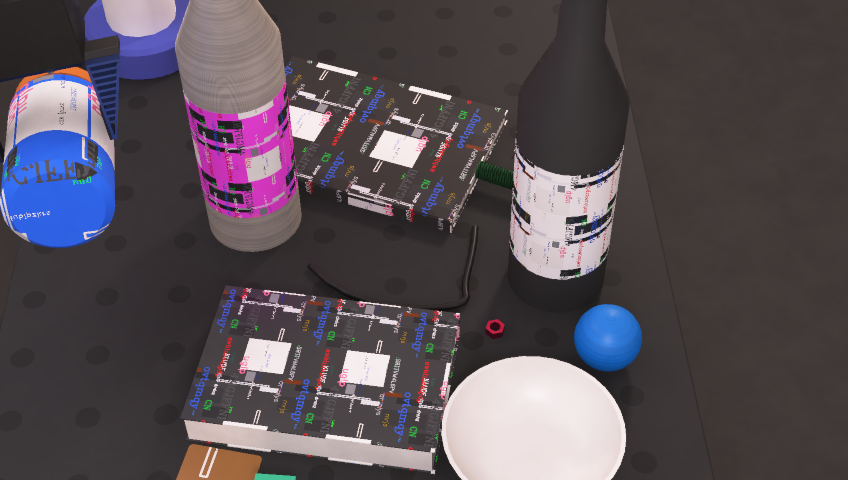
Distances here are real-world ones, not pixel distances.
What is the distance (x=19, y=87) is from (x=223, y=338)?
0.229m

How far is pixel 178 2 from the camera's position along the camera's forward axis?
3.934 ft

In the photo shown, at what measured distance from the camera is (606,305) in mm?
940

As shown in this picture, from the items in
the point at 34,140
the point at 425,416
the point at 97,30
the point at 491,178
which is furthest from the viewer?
the point at 97,30

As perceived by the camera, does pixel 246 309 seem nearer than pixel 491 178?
Yes

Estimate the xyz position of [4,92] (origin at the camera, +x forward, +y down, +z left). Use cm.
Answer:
(208.9, -23.9, 68.1)

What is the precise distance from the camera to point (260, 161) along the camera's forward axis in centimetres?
96.8

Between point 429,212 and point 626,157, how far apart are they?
186 millimetres

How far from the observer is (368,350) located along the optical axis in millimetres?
935

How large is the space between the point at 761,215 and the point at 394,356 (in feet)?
3.601

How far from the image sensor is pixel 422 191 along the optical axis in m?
1.063

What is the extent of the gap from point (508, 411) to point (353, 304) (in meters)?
0.142

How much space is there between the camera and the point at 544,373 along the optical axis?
926 mm

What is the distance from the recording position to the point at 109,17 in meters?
1.162

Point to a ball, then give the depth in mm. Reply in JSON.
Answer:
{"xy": [607, 337], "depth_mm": 921}

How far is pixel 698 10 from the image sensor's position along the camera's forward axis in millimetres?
2214

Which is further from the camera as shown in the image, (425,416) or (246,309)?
(246,309)

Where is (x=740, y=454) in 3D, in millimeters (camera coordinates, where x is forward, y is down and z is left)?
(1619, 270, -398)
